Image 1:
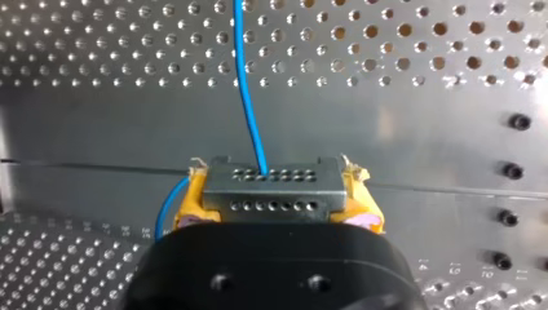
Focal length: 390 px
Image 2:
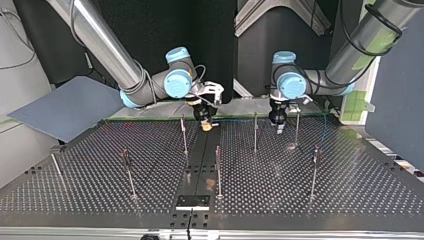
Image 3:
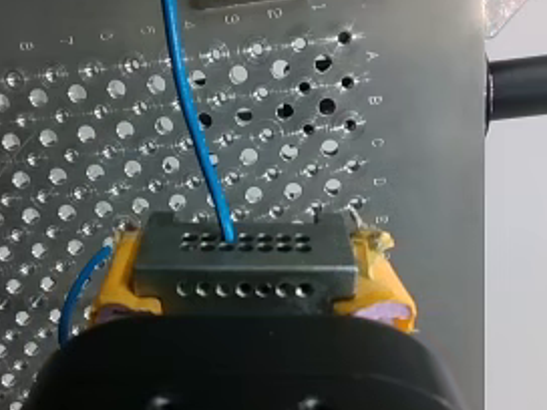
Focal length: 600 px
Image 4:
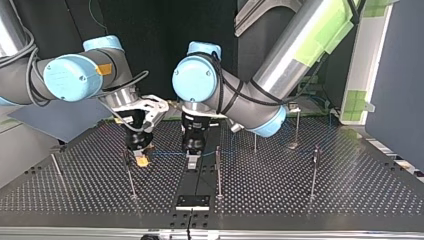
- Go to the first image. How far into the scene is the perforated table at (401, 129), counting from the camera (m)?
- 0.252 m.
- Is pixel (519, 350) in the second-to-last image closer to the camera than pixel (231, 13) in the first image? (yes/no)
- No.
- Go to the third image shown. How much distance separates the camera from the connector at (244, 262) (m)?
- 0.115 m.
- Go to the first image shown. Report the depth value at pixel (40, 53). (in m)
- 0.315 m.
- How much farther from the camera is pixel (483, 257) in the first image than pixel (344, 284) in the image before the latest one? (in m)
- 0.142 m.
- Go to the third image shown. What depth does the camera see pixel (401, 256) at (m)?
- 0.316 m.
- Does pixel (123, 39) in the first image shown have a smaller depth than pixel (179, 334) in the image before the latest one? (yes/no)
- No.
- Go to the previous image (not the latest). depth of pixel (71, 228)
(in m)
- 0.319 m.
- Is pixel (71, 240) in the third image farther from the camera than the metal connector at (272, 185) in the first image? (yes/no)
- Yes.
